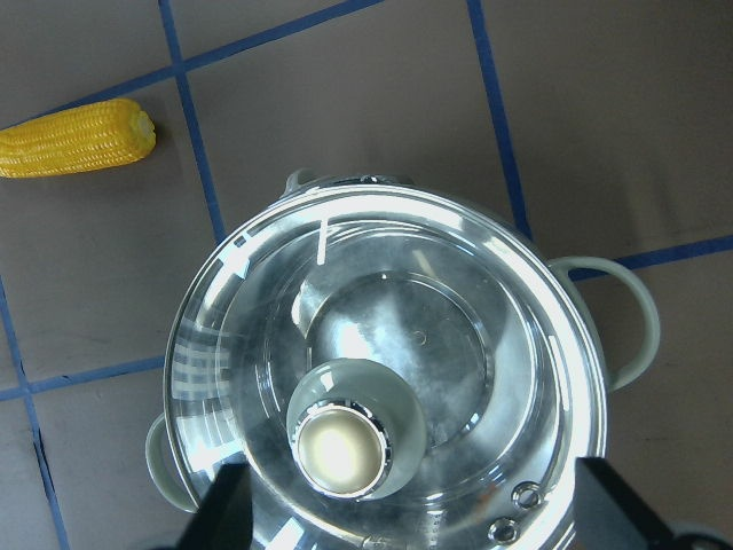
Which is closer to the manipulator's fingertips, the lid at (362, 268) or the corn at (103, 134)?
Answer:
The lid
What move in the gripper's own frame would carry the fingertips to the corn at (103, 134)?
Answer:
22.2 cm to the left, then 14.5 cm up, then 27.2 cm forward
